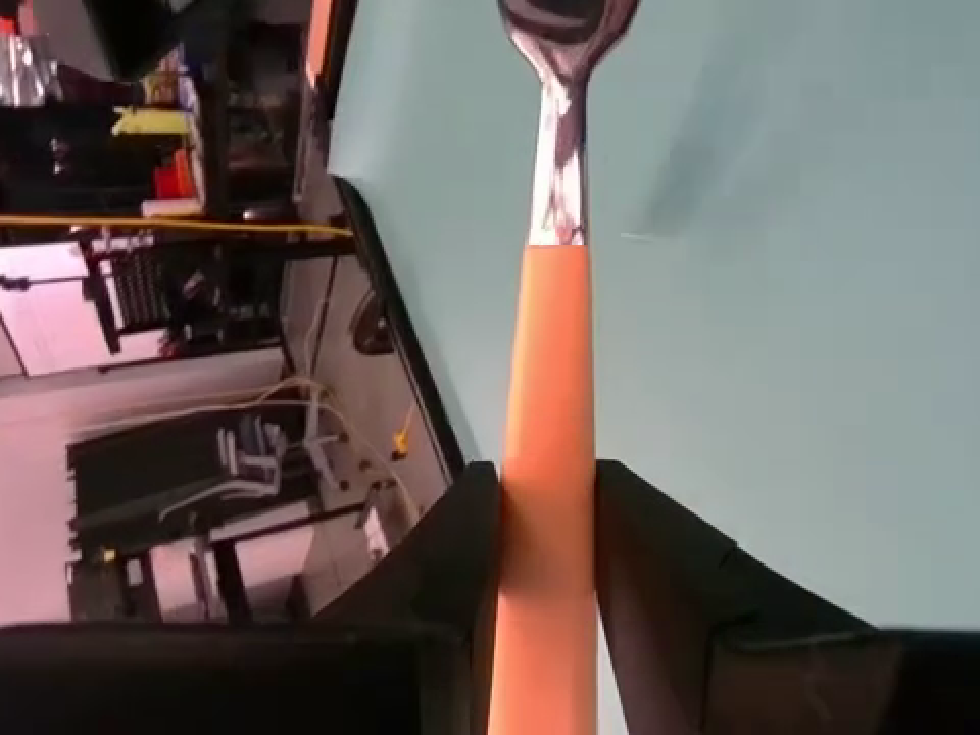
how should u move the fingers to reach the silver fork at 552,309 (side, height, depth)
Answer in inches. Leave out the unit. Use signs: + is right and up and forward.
0.0, 1.2, 0.0

